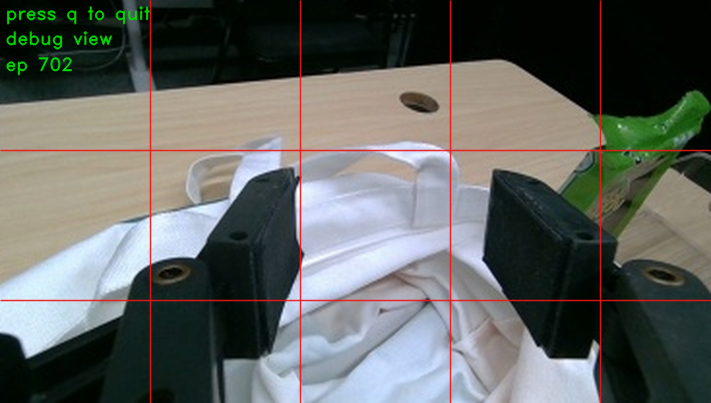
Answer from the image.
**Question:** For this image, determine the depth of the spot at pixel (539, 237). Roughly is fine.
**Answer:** around 85 mm

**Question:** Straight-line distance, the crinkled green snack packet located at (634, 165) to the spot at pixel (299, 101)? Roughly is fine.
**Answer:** around 332 mm

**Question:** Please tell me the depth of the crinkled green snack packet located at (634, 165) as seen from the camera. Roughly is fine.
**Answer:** around 225 mm

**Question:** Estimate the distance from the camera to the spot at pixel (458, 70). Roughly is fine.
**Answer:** around 605 mm

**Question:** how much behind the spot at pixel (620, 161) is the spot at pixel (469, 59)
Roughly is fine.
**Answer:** around 1252 mm

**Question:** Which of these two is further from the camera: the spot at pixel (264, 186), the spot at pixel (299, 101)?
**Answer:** the spot at pixel (299, 101)

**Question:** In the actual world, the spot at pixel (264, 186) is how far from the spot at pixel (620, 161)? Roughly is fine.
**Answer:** around 200 mm

